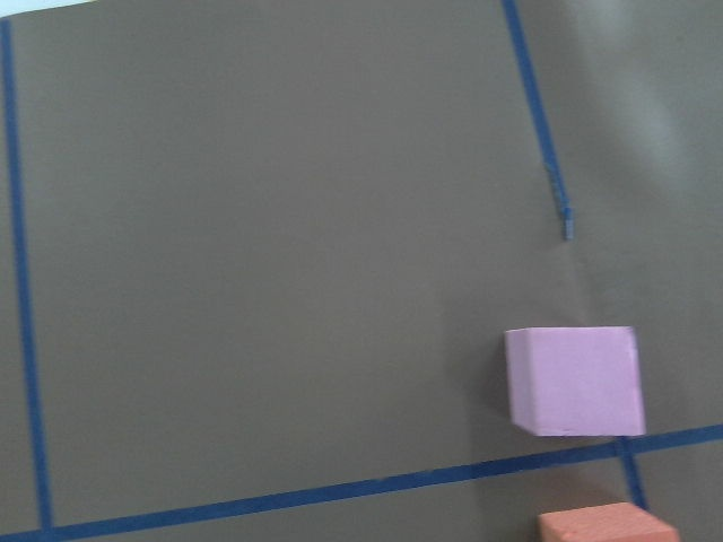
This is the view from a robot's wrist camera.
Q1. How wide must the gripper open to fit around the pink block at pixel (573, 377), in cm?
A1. Approximately 8.1cm

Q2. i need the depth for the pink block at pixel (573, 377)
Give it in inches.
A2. Approximately 12.4in

